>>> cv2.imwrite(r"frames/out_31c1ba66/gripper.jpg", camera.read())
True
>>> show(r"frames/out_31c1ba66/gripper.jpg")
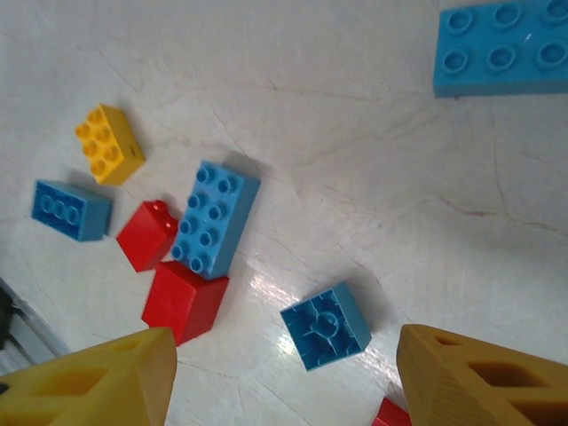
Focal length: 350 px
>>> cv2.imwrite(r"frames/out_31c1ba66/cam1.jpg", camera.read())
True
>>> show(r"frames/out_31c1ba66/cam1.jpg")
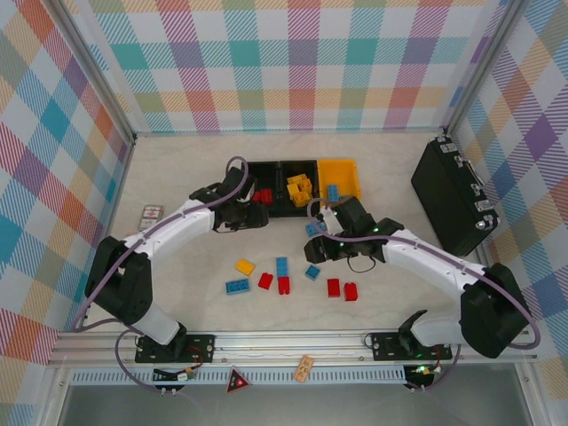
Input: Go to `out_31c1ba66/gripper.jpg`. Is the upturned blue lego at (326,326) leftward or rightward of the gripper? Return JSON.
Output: {"value": "right"}
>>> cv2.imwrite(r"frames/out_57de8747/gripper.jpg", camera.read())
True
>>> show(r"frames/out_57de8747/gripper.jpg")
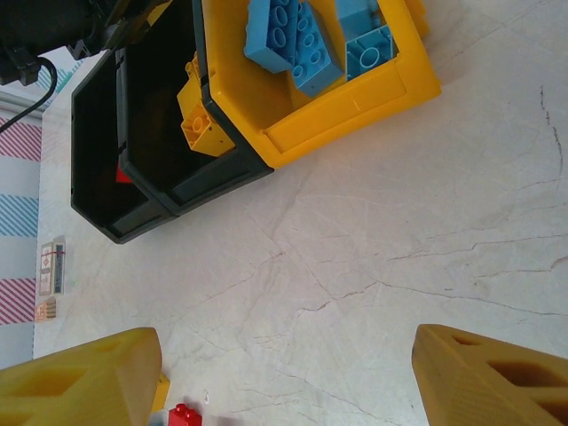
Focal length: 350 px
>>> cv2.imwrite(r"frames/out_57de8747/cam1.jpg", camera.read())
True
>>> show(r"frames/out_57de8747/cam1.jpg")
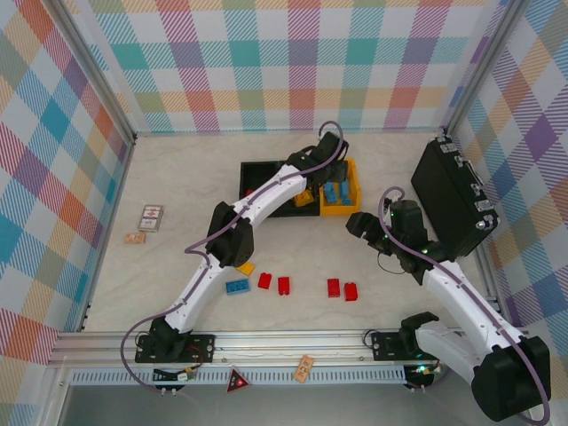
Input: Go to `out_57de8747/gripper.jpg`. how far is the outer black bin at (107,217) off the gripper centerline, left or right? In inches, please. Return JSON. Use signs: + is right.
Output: {"right_in": -7.8}
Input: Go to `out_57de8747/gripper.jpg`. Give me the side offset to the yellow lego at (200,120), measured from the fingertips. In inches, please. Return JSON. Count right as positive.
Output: {"right_in": -2.7}
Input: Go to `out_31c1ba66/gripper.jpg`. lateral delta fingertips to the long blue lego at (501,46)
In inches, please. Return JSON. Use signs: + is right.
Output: {"right_in": 3.3}
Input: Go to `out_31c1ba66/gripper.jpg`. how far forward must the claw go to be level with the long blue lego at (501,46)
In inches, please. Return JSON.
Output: {"value_in": 3.1}
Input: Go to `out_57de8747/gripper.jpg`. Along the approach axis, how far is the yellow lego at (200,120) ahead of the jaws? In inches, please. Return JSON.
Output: {"value_in": 9.1}
